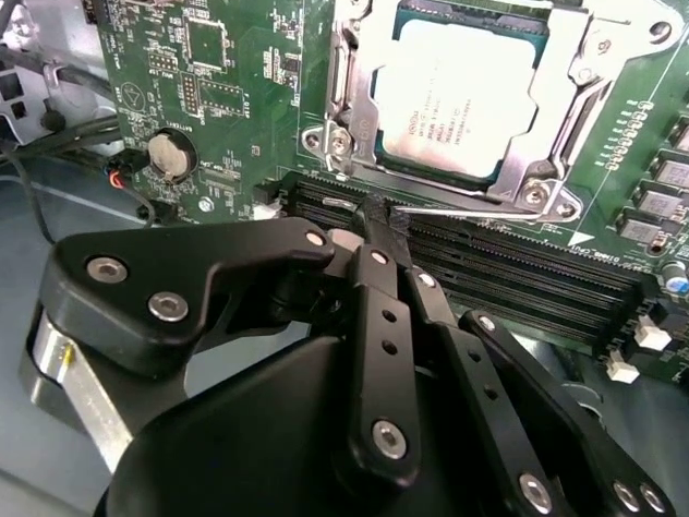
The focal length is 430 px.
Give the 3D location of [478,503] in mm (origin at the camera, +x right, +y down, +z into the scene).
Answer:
(21, 38, 68)

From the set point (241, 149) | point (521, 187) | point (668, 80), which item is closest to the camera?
point (668, 80)

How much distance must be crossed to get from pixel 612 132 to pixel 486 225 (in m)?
0.050

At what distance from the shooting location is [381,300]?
9.9 centimetres

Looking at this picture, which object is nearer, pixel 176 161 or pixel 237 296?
pixel 237 296

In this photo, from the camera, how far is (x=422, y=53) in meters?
0.127

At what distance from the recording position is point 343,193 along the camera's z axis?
173 millimetres

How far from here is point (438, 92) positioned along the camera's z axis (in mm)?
132

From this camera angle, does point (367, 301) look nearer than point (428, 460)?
No

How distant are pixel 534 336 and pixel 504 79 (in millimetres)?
109

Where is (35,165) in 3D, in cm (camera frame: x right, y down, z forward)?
(-17.8, -5.4, 24.5)

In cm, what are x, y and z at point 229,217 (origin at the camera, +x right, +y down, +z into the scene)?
(-5.5, -2.0, 20.7)

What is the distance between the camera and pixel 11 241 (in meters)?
0.200

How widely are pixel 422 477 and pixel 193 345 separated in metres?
0.042

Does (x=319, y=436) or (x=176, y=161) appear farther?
(x=176, y=161)

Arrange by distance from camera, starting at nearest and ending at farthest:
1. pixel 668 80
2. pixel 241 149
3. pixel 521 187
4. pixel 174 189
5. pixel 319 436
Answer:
pixel 319 436
pixel 668 80
pixel 521 187
pixel 241 149
pixel 174 189

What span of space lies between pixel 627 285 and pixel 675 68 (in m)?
0.072

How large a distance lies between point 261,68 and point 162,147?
6.1cm

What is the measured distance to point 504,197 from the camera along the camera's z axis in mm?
146

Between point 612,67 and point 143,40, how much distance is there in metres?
0.163

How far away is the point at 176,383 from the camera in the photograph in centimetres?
7.0

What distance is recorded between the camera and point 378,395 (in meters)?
0.070

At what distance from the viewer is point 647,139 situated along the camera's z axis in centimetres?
12.6
